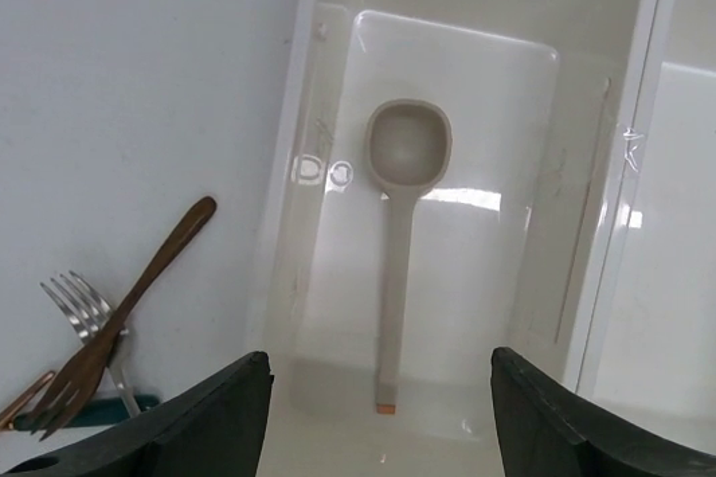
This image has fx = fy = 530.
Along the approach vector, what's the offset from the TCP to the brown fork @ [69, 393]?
73 millimeters.
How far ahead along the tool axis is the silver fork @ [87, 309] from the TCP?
112 millimeters.
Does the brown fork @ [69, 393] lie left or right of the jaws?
Left.
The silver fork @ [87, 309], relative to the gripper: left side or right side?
Left.
